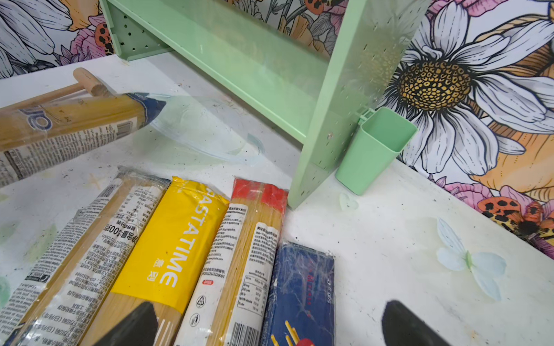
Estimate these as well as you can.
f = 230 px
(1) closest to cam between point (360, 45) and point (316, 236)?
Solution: point (360, 45)
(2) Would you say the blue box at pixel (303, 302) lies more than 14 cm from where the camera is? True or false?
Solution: true
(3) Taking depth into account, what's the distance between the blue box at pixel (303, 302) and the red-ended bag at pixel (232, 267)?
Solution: 8.0 cm
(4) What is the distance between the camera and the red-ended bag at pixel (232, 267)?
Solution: 24.4 cm
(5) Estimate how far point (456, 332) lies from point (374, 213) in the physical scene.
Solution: 16.3 cm
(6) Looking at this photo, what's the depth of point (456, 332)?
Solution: 28.0 cm
